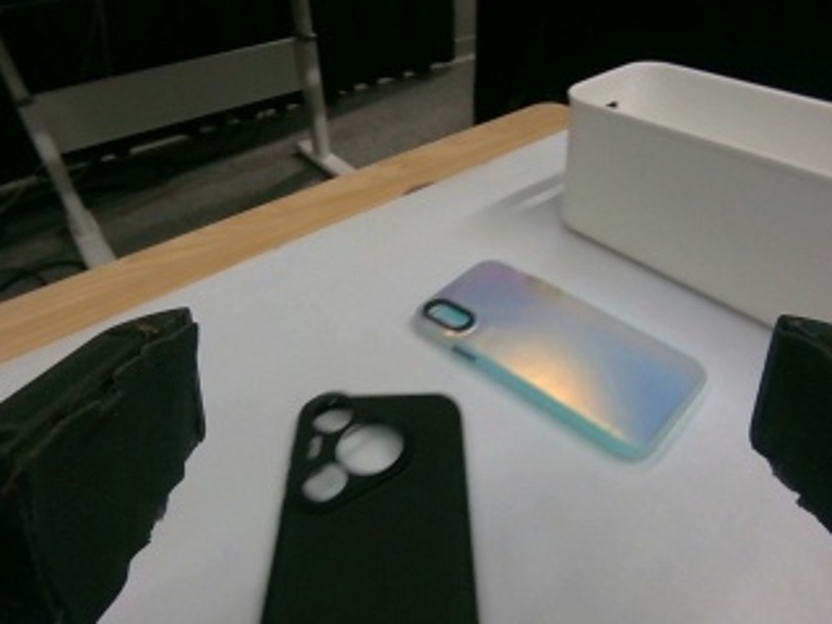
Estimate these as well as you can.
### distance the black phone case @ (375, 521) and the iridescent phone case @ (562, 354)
13.4 centimeters

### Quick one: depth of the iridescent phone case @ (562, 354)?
29.7 centimeters

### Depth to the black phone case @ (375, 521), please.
22.2 centimeters

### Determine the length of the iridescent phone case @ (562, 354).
14.2 centimeters

